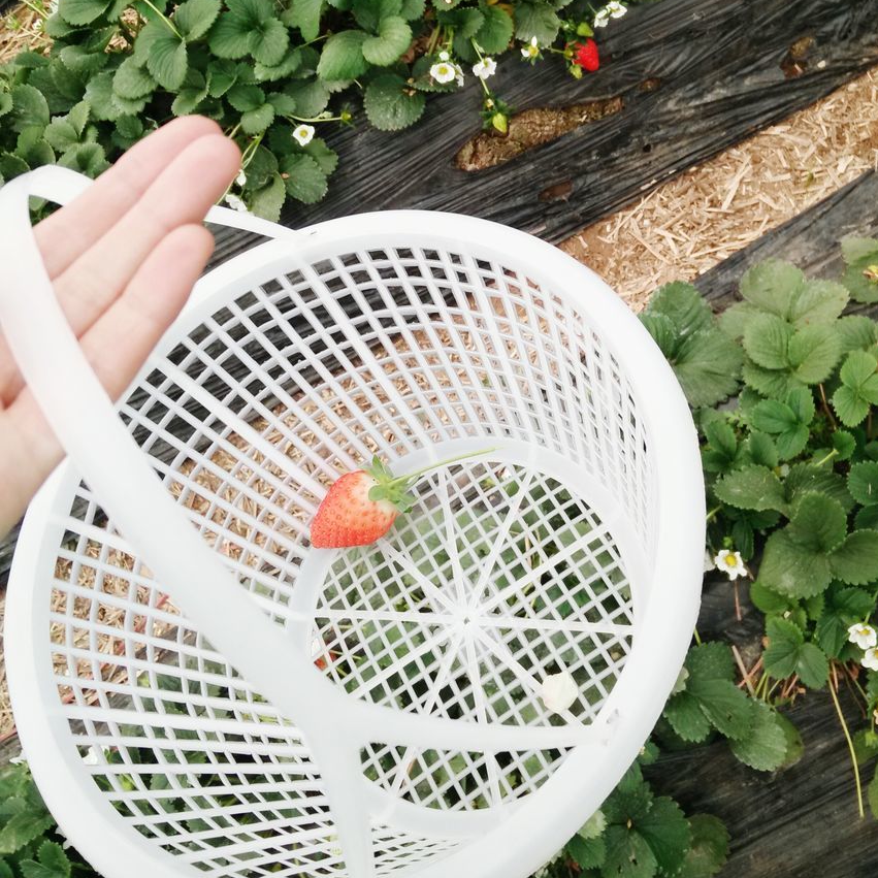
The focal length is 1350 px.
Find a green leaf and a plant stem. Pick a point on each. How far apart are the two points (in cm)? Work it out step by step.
Green leaf: at (665, 835), depth ≈ 91.1 cm
Plant stem: at (850, 748), depth ≈ 94.0 cm
Offset in the image plane ≈ 14.0 cm
Depth offset = 94.0 - 91.1 = 2.9 cm
Distance = sqrt(offset in the image plane^2 + depth offset^2) = sqrt(14.0^2 + 2.9^2) = 14.3 cm
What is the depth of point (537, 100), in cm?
108.6
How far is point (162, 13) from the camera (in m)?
1.05
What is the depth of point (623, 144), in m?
1.11
